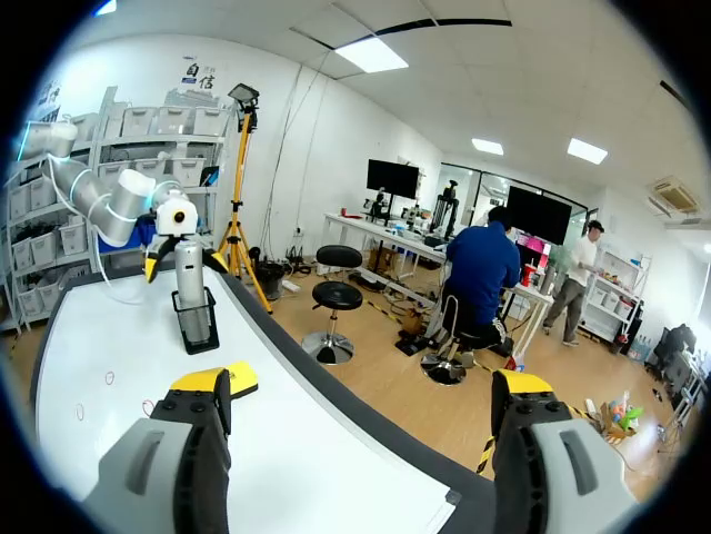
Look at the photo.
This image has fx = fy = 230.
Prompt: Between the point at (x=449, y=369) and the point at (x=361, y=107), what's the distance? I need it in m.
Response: Close to 3.63 meters.

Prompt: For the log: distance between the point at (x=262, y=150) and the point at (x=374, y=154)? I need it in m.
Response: ~1.99 meters

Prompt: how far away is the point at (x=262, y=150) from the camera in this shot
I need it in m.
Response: Close to 2.23 meters.

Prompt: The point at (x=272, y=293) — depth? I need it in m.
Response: The point at (x=272, y=293) sits about 2.01 meters away.

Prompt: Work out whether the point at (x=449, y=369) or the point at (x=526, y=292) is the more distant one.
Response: My answer is the point at (x=449, y=369).

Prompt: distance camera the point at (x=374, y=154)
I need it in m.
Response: About 3.57 meters.

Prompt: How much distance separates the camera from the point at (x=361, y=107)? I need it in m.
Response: Depth: 2.98 meters.

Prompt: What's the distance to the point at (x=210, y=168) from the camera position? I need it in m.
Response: It's roughly 1.52 meters from the lens.

